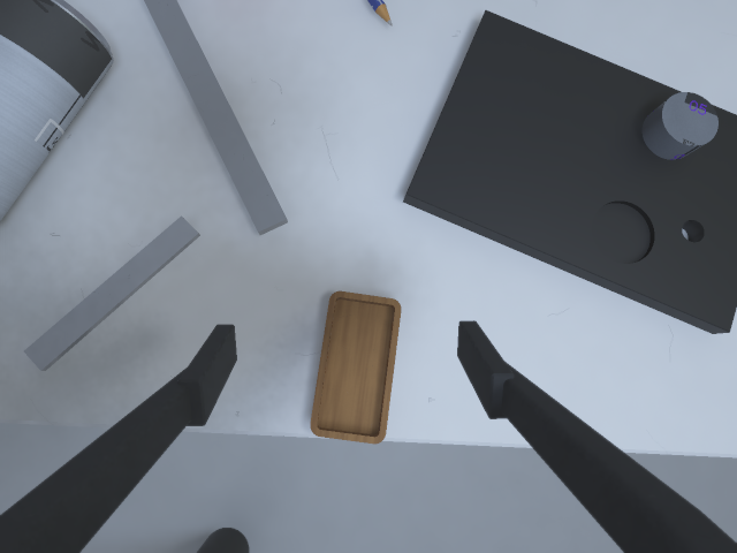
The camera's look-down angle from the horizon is 79°.
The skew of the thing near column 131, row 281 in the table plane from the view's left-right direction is 45°.
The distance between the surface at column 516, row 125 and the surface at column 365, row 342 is 6 in.
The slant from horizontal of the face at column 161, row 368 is 0°.
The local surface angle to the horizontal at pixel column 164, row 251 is 1°.
